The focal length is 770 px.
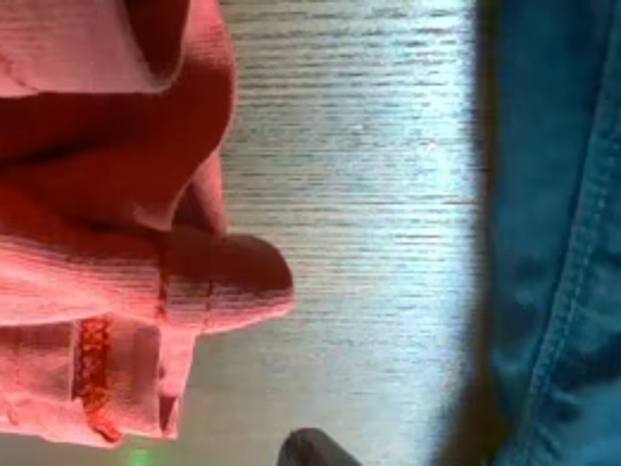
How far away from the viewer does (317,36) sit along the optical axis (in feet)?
0.362

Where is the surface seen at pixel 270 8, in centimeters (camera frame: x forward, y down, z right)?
(10.5, -3.1, -0.6)

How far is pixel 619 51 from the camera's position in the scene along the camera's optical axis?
0.091m

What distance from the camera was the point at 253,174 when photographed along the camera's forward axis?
0.134m

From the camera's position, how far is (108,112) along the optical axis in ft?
0.325

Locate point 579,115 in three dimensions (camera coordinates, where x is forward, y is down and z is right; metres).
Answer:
(0.101, -0.014, 0.031)

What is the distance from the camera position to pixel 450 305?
0.170 meters

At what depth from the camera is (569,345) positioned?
13.4 cm

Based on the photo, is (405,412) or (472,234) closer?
(472,234)

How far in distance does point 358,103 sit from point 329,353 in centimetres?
8.0

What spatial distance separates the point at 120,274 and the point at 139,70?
3.6 centimetres

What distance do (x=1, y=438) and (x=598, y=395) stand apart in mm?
174

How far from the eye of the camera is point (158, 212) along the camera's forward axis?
0.327 ft

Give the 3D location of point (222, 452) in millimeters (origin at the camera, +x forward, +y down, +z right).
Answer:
(237, 66, -27)

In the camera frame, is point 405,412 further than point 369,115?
Yes

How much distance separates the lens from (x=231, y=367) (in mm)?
192

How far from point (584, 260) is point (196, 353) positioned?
9.6 centimetres

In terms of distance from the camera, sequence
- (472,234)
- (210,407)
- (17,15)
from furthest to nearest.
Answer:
1. (210,407)
2. (472,234)
3. (17,15)

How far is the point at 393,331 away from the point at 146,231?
89 mm

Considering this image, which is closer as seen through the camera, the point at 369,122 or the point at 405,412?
the point at 369,122

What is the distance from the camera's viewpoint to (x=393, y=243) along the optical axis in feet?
0.499

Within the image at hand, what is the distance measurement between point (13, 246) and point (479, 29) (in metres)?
0.069

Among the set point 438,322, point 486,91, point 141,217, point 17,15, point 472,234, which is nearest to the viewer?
point 17,15
